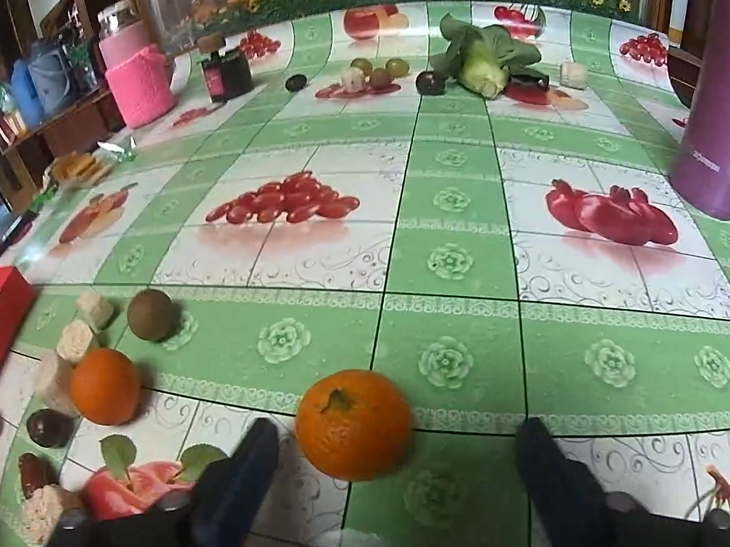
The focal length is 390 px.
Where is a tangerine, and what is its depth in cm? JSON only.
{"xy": [353, 419], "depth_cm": 10.1}
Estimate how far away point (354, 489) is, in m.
0.12
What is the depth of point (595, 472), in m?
0.11
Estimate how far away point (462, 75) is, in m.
0.30
